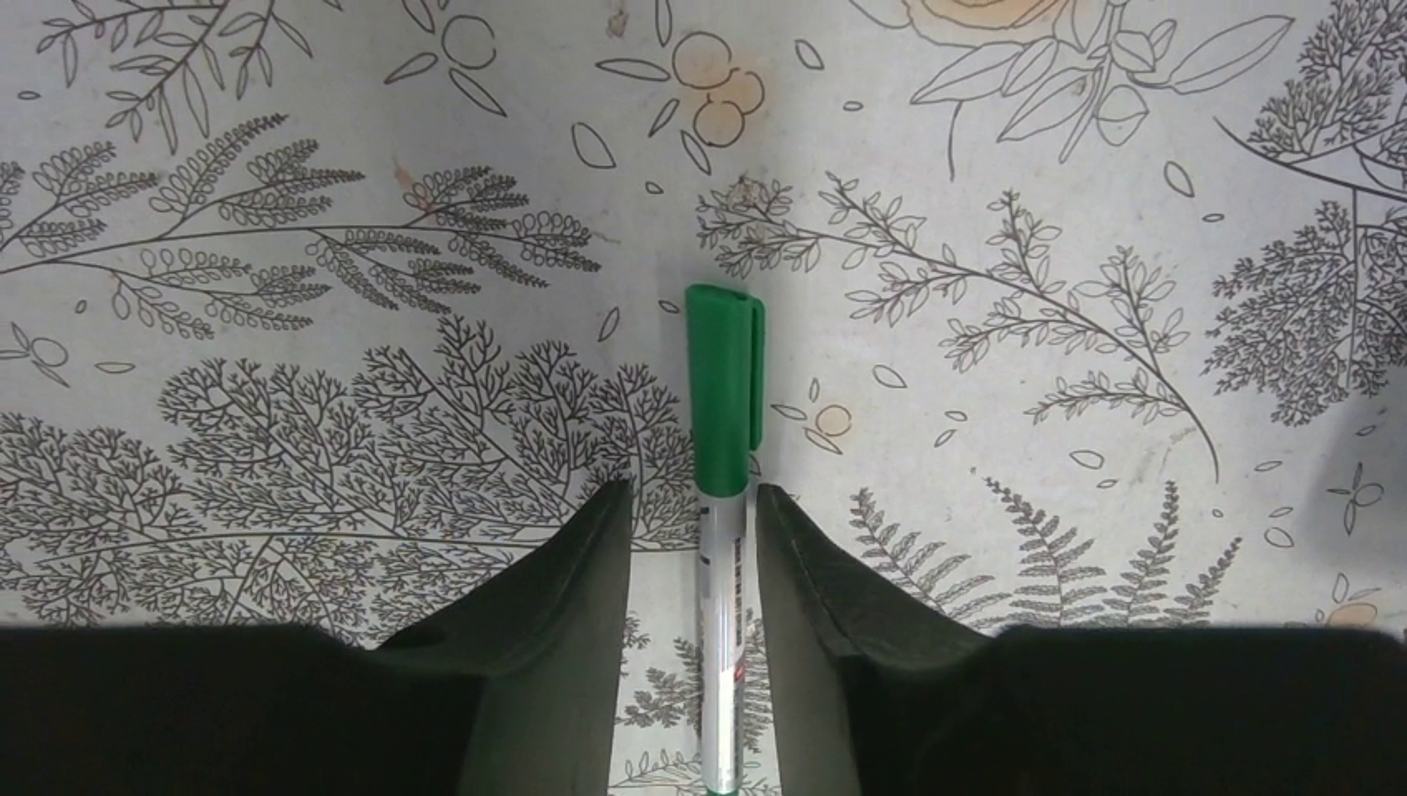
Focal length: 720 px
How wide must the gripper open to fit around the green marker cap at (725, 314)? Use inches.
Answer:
0.6in
